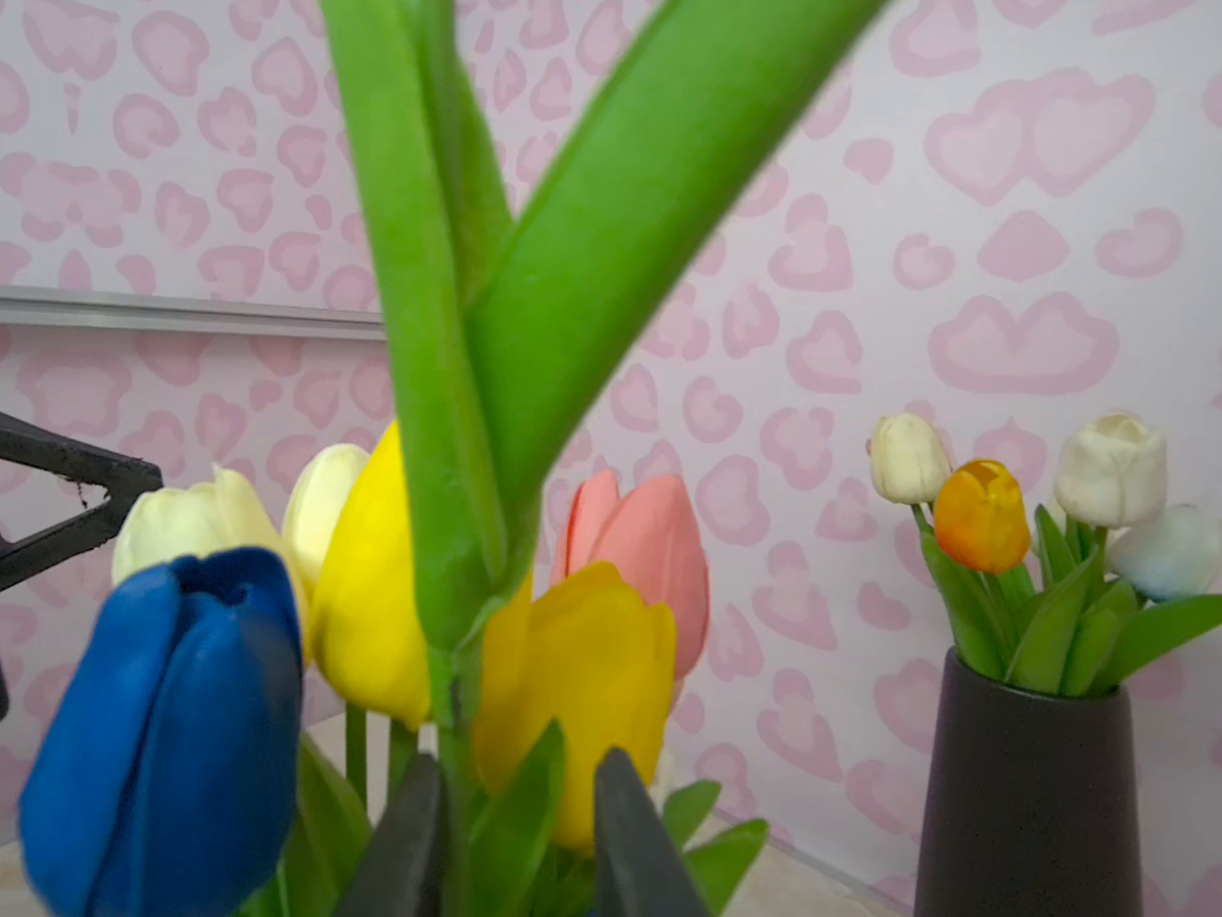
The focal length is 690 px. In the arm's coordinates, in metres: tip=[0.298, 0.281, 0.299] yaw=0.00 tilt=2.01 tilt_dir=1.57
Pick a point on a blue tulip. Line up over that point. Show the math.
Blue tulip: at (160, 784)
Where the gripper would land: (504, 791)
Error right in the image ~ -0.038 m
Error up in the image ~ -0.017 m
Image right, in the arm's axes = (cos(yaw), sin(yaw)) = (cos(0.00), sin(0.00)) = (1.000, 0.000)
Image up, in the arm's axes = (-sin(yaw), cos(yaw)) = (0.000, 1.000)
Move = error right * image right + error up * image up = -0.038 * (1.000, 0.000) + (-0.017) * (0.000, 1.000) = (-0.038, -0.017) m
Target = tip + move = (0.298, 0.281) + (-0.038, -0.017) = (0.260, 0.264) m
Distance to move = sqrt((-0.038)**2 + (-0.017)**2) = 0.042 m
Lined up before the move (within 0.02 m)? 0.042 >= 0.02, so no
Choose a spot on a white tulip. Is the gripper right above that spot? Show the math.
White tulip: at (1114, 452)
Where the gripper would land: (504, 791)
Error right in the image ~ 0.243 m
Error up in the image ~ 0.176 m
Image right, in the arm's axes = (cos(yaw), sin(yaw)) = (cos(0.00), sin(0.00)) = (1.000, 0.000)
Image up, in the arm's axes = (-sin(yaw), cos(yaw)) = (0.000, 1.000)
Move = error right * image right + error up * image up = 0.243 * (1.000, 0.000) + 0.176 * (0.000, 1.000) = (0.243, 0.176) m
Target = tip + move = (0.298, 0.281) + (0.243, 0.176) = (0.541, 0.457) m
Distance to move = sqrt(0.243**2 + 0.176**2) = 0.300 m
Lined up (within 0.02 m)? 0.300 >= 0.02, so no
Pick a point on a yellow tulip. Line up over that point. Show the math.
Yellow tulip: at (978, 511)
Where the gripper would land: (504, 791)
Error right in the image ~ 0.192 m
Error up in the image ~ 0.180 m
Image right, in the arm's axes = (cos(yaw), sin(yaw)) = (cos(0.00), sin(0.00)) = (1.000, 0.000)
Image up, in the arm's axes = (-sin(yaw), cos(yaw)) = (0.000, 1.000)
Move = error right * image right + error up * image up = 0.192 * (1.000, 0.000) + 0.180 * (0.000, 1.000) = (0.192, 0.180) m
Target = tip + move = (0.298, 0.281) + (0.192, 0.180) = (0.490, 0.461) m
Distance to move = sqrt(0.192**2 + 0.180**2) = 0.263 m
Lined up before the move (within 0.02 m)? 0.263 >= 0.02, so no
